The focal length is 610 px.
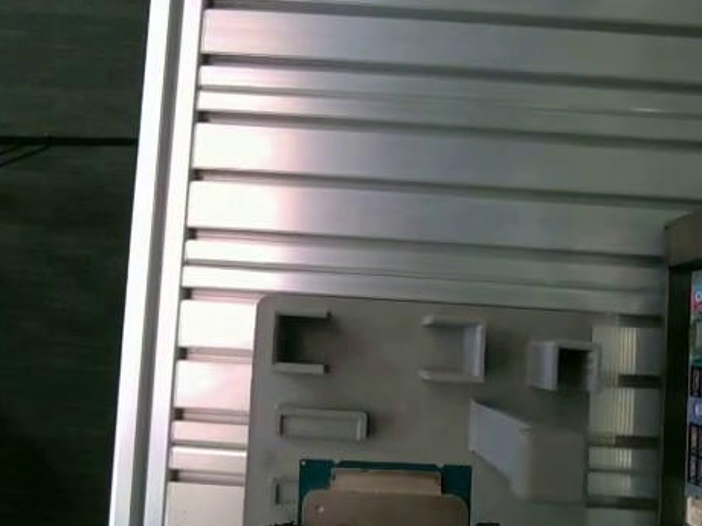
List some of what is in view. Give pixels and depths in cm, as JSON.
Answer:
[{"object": "grey parts fixture", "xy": [379, 366], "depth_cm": 38.6}, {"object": "slatted metal table", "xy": [425, 166], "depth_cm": 41.0}]

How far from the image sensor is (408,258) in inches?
15.86

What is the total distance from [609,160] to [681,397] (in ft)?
0.525

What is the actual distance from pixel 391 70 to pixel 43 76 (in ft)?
3.818

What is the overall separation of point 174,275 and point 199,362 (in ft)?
0.196

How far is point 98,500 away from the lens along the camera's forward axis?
3.894 ft

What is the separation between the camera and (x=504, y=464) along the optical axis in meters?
0.306

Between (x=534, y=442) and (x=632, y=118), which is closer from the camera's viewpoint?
(x=534, y=442)

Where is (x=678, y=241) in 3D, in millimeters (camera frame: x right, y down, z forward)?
(201, -13, 374)

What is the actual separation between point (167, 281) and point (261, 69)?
0.157 metres

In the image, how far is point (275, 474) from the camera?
0.376 m

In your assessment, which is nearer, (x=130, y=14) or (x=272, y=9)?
(x=272, y=9)

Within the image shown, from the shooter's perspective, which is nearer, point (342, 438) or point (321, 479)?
point (321, 479)

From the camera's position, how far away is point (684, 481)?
14.42 inches

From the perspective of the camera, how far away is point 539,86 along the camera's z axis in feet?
1.371

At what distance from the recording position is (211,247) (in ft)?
1.325

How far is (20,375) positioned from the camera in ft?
4.006

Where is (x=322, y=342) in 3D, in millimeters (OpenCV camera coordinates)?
(-18, 51, 389)
